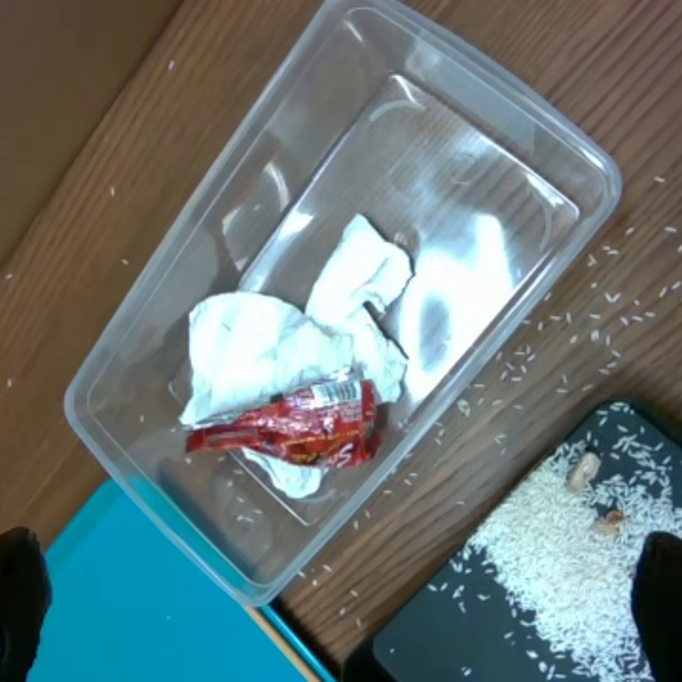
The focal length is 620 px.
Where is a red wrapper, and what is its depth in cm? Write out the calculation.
Position in the image: (311, 427)
Opposite edges: (207, 424), (372, 424)
Size in pixels = 372 - 207 = 165 px
Actual size: about 11.3 cm
Distance from the camera = focal length * actual size / size in pixels = 620 * 11.3 / 165 = 42.5 cm
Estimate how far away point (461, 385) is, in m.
0.38
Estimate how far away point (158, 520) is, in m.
0.43
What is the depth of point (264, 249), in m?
0.45
